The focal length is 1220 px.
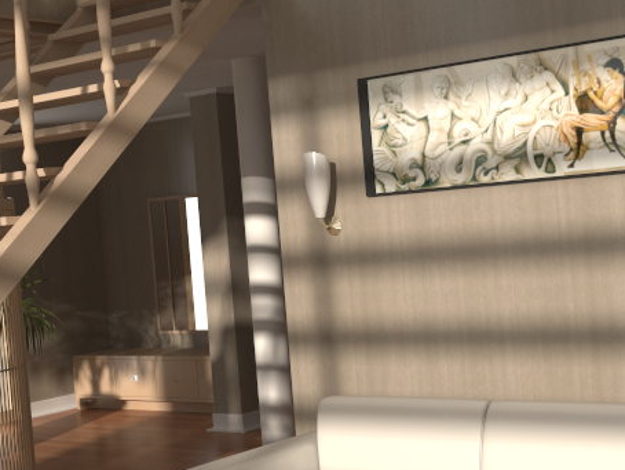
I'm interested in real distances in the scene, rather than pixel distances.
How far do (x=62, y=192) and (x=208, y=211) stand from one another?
4237 mm

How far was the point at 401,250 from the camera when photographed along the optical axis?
5.01m

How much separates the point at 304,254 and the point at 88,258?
5635 mm

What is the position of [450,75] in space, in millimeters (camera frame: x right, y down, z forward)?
(540, -625, 4817)

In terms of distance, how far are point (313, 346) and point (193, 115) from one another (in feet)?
12.1

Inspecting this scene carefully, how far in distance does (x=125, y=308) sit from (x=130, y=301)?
8 centimetres

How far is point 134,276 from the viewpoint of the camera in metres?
10.5

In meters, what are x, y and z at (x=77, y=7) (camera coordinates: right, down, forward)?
(-1.15, -1.11, 5.93)

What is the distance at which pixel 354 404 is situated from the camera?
4.67 m

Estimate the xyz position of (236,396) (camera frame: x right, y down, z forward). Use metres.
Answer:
(-0.54, 1.13, 8.53)

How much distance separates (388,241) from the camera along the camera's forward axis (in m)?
5.04

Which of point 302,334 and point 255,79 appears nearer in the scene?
point 302,334

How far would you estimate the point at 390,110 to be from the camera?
196 inches

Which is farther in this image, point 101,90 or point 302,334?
point 302,334

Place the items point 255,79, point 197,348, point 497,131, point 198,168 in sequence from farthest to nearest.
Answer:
point 197,348 → point 198,168 → point 255,79 → point 497,131

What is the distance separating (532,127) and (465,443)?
3.96ft

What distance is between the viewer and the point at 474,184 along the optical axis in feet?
15.7

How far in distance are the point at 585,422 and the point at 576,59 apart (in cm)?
133

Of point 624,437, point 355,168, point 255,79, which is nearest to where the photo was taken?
point 624,437

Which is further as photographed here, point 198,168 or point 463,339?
point 198,168

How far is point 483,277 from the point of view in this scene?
4.80 meters

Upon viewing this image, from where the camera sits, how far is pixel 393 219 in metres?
5.02

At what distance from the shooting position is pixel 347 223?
516 cm
